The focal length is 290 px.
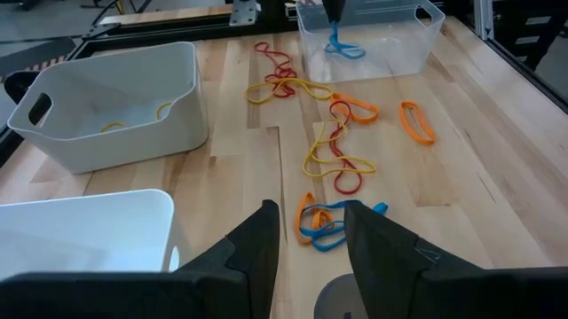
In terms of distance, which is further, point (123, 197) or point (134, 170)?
point (134, 170)

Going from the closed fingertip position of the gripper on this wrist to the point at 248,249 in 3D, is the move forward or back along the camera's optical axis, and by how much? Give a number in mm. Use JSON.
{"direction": "back", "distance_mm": 42}

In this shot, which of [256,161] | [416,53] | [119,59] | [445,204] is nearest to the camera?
[445,204]

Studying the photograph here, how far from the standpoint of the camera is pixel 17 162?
37.0 cm

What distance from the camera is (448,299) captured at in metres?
0.048

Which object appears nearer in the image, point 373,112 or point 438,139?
point 438,139

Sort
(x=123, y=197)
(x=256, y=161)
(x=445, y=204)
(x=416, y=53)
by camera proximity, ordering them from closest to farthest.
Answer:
(x=123, y=197) → (x=445, y=204) → (x=256, y=161) → (x=416, y=53)

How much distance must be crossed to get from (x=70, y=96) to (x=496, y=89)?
1.933 feet

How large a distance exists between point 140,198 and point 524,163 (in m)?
0.384

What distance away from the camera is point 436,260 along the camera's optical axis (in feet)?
0.203

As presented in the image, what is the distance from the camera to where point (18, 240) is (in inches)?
9.61

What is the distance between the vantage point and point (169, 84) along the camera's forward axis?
41.9cm

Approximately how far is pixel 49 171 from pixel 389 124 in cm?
43.3

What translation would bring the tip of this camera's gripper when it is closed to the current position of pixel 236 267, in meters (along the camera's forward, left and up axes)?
(-0.050, 0.021, -0.003)

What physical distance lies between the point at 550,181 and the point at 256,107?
1.149 ft

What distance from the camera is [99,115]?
1.375 ft

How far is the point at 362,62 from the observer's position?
421 mm

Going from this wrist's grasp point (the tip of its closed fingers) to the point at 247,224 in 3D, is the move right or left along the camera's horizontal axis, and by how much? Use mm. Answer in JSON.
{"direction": "left", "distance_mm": 21}

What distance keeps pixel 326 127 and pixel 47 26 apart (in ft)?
12.584

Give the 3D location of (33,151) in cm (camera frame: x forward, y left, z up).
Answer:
(38.4, 34.2, 1.5)

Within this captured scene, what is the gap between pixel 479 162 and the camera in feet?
1.038

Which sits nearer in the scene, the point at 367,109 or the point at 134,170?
the point at 134,170

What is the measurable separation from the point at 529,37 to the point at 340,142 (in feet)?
1.850

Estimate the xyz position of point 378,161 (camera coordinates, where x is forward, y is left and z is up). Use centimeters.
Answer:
(32.8, -10.5, 0.1)

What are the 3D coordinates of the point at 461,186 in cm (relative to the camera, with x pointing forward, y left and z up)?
(29.8, -18.2, -2.5)

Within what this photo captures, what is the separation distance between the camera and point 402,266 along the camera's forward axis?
0.063 metres

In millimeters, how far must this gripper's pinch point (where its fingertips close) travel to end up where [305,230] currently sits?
161
